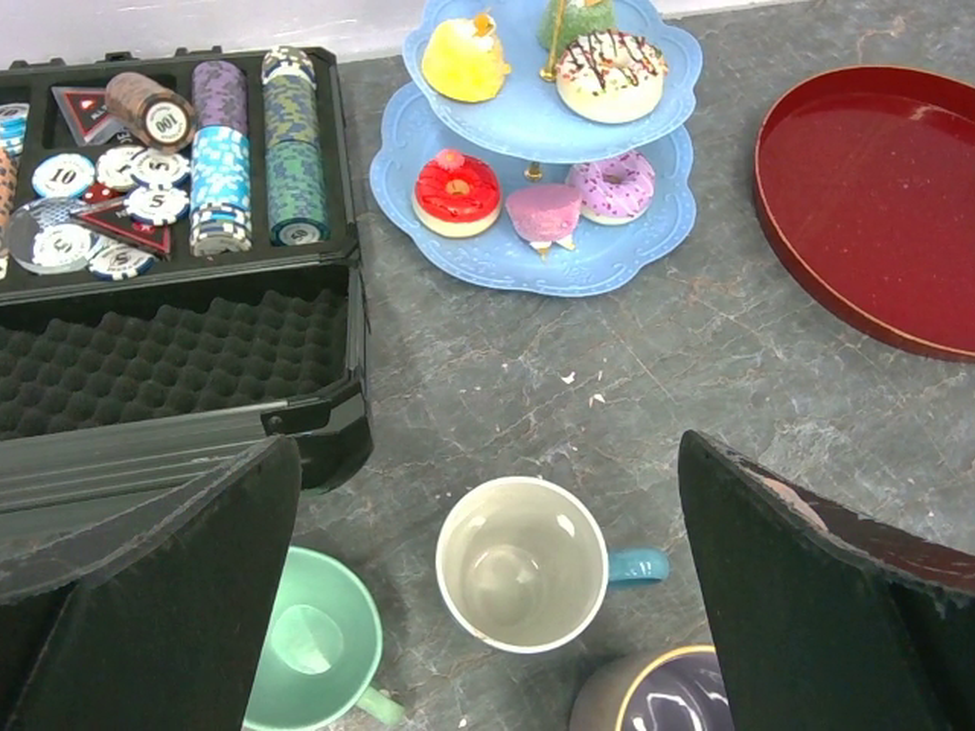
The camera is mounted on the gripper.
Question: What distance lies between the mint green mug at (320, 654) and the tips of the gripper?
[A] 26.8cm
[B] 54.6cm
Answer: A

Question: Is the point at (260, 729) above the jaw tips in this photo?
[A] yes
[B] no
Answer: B

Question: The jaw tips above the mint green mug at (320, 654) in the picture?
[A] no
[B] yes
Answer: B

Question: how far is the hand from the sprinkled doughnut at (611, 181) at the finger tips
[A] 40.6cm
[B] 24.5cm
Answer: A

